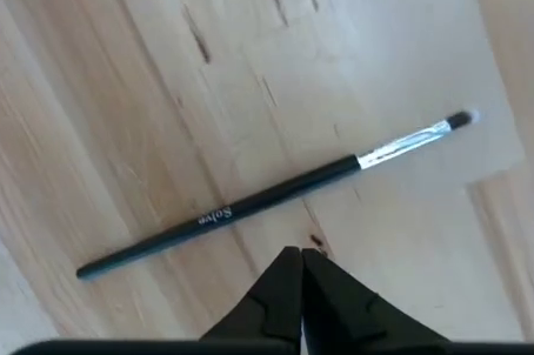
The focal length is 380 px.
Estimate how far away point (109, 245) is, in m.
0.133
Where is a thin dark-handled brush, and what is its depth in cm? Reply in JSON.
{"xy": [275, 199], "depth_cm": 12.6}
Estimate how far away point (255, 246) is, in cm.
13.2
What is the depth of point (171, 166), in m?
0.126
